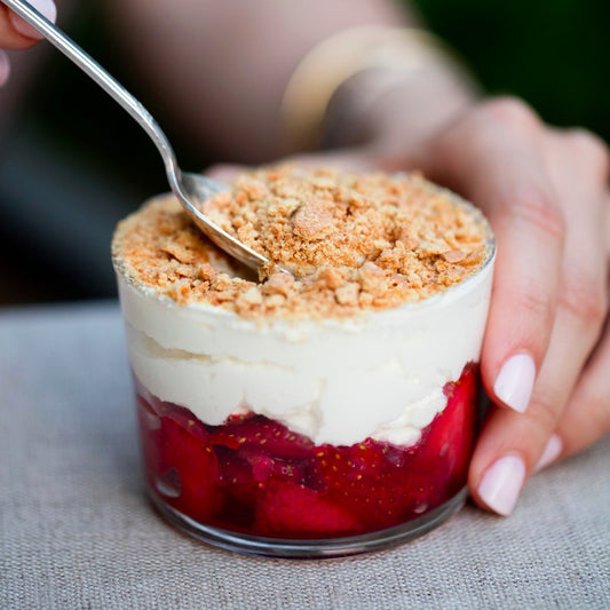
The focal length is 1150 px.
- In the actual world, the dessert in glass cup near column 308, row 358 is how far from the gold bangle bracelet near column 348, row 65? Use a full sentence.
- The 3D distance between the dessert in glass cup near column 308, row 358 and the gold bangle bracelet near column 348, row 65 comes to 21.6 cm.
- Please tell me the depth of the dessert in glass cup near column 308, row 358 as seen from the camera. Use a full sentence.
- Seen from the camera, the dessert in glass cup near column 308, row 358 lies at a depth of 19.7 cm.
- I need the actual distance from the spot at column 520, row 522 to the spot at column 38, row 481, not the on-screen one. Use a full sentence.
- The actual distance between the spot at column 520, row 522 and the spot at column 38, row 481 is close to 10.2 cm.
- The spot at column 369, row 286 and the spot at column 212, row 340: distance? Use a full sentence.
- The distance from the spot at column 369, row 286 to the spot at column 212, row 340 is 2.9 cm.
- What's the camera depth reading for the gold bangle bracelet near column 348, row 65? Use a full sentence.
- The gold bangle bracelet near column 348, row 65 appears at a camera distance of 39.3 cm.
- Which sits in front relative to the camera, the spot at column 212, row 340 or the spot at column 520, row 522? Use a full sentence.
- Checking the spot at column 212, row 340 against the spot at column 520, row 522, the one with less depth is the spot at column 212, row 340.
